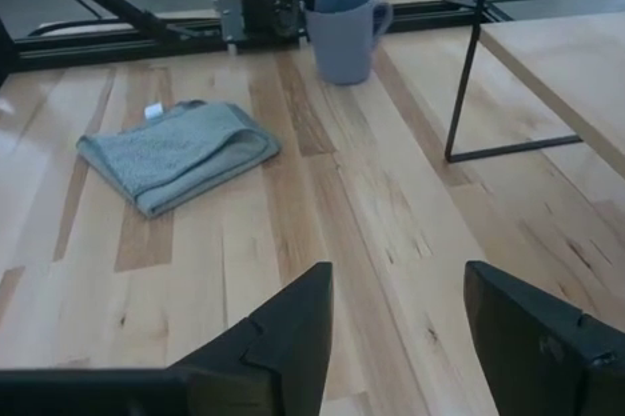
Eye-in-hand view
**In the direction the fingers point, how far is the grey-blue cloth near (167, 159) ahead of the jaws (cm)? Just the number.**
33.7

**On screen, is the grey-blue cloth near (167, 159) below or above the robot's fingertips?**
above

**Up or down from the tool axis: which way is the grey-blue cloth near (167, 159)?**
down

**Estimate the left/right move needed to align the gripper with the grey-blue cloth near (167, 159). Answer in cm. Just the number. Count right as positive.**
-20.6

